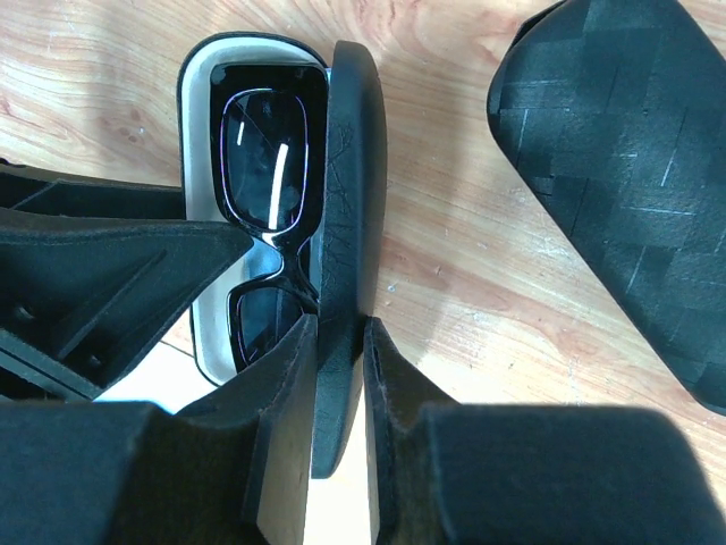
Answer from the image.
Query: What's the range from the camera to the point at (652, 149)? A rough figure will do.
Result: 0.12 m
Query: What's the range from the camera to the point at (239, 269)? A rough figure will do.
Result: 0.19 m
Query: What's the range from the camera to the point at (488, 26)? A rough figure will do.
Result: 0.16 m
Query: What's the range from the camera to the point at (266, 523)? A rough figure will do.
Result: 0.07 m
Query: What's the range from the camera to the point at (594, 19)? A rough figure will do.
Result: 0.12 m
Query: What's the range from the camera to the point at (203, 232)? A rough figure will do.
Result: 0.17 m
